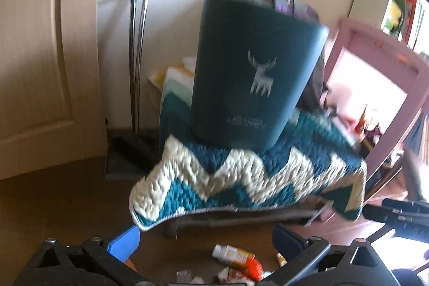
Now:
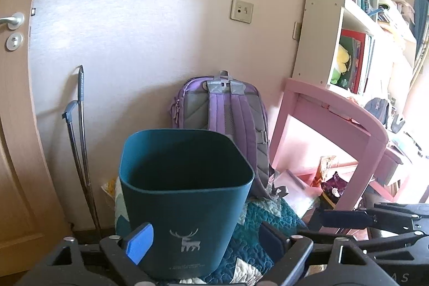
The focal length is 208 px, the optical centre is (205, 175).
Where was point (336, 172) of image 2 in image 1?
[377, 125]
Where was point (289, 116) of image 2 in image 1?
[343, 48]
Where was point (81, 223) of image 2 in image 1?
[117, 121]
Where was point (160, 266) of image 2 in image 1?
[218, 117]
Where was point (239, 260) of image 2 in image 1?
[293, 148]
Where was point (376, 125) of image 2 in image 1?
[424, 64]
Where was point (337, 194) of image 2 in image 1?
[377, 141]
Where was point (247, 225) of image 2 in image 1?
[300, 126]
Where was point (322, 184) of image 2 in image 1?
[365, 130]
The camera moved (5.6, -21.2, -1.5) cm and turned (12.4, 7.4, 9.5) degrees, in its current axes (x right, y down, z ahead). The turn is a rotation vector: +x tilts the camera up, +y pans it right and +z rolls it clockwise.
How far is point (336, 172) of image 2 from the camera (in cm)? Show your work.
In image 1: (377, 125)
Lens distortion: too large to triangulate
Depth ≈ 102.4 cm
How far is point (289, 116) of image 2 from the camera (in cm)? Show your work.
In image 1: (343, 48)
Lens distortion: too large to triangulate
Depth ≈ 79.2 cm
